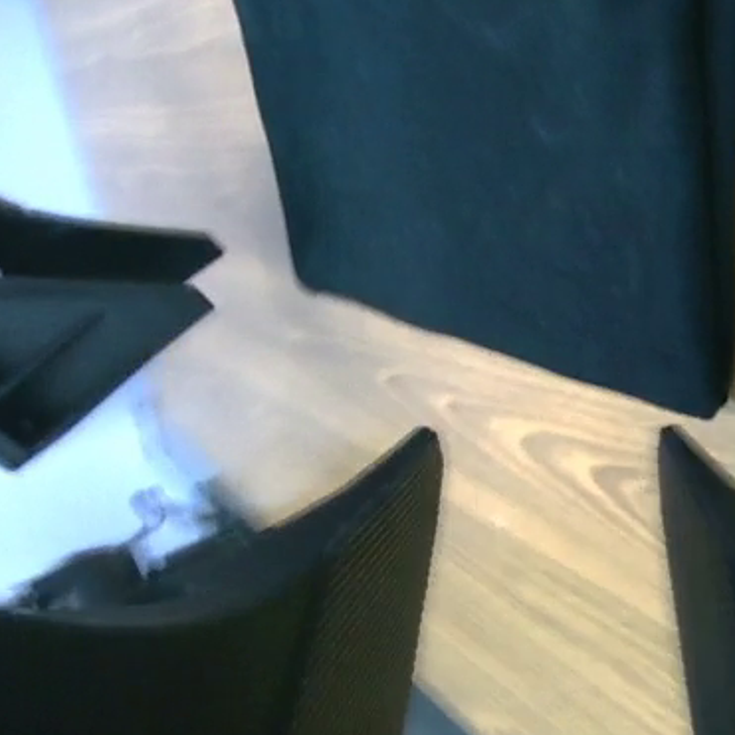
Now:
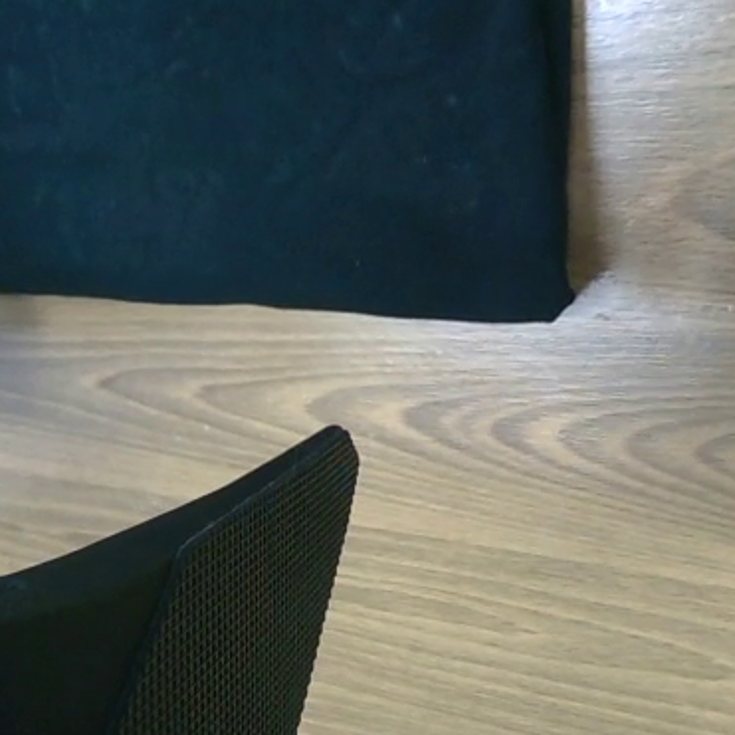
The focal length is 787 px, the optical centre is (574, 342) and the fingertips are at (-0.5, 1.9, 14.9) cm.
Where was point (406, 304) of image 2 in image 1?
[582, 370]
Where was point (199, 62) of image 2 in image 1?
[428, 124]
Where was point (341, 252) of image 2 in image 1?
[530, 310]
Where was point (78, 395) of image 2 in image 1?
[374, 385]
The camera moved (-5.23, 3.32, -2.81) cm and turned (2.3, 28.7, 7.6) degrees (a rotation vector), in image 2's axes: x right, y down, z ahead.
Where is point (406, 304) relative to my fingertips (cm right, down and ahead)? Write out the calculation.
Match in image 1: (582, 370)
Lens distortion: small
Without the rotation = (582, 370) rotated by (-2.3, -28.7, -7.6) degrees = (161, 436)
Parallax in x = 161 - 406 = -245 px
Pixels from centre = 161 - 574 = -413 px
Depth = (focal length * move right - pixels from centre * move ahead) / parallax = (787 * (-5.23) - (-413) * (-2.81)) / (-245) = (-4116.01 - 1160.53) / (-245) = -5276.54 / (-245) = 21.5 cm
Right of the camera = (x - centre x) * depth / focal length = (406 - 574) * 21.5 / 787 = -4.6 cm
Down from the camera = (y - centre y) * depth / focal length = (304 - 342) * 21.5 / 787 = -1.0 cm
From the fingertips = (right, down, depth) - fingertips = (-4.6, -1.0, 21.5) - (-0.5, 1.9, 14.9) = (-4.1, -2.9, 6.6) cm
Between the fingers? no
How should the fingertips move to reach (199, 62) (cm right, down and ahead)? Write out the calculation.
Match in image 1: (428, 124)
Lens distortion: small
Without the rotation = (428, 124) rotated by (-2.3, -28.7, -7.6) degrees = (-99, 161)
Parallax in x = -99 - 199 = -298 px
Pixels from centre = -99 - 574 = -673 px
Depth = (focal length * move right - pixels from centre * move ahead) / parallax = (787 * (-5.23) - (-673) * (-2.81)) / (-298) = (-4116.01 - 1891.13) / (-298) = -6007.14 / (-298) = 20.2 cm
Right of the camera: about -9.8 cm
Down from the camera: about -7.3 cm
From the fingertips = (right, down, depth) - fingertips = (-9.8, -7.3, 20.2) - (-0.5, 1.9, 14.9) = (-9.3, -9.2, 5.3) cm
Between the fingers? no
